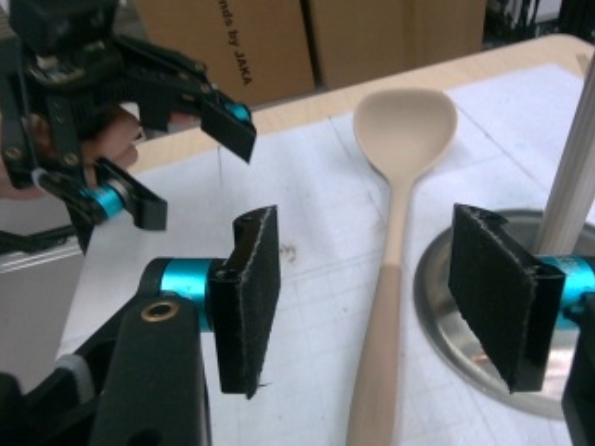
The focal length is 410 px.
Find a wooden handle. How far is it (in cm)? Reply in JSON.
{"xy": [370, 419], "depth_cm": 19.8}
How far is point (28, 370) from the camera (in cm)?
104.3
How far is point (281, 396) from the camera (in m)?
0.229
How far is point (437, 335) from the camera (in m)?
0.238
